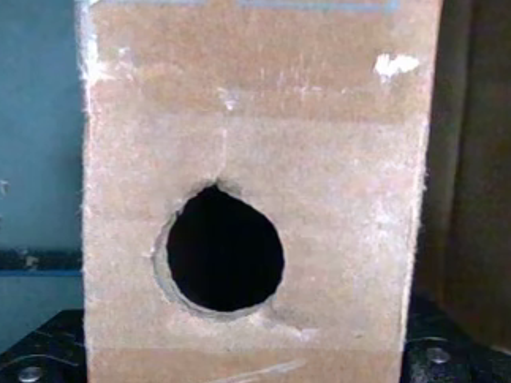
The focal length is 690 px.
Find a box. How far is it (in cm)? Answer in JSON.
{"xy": [249, 60], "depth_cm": 9.7}
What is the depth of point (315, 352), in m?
0.109
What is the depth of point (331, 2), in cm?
9.4
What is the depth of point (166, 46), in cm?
9.6
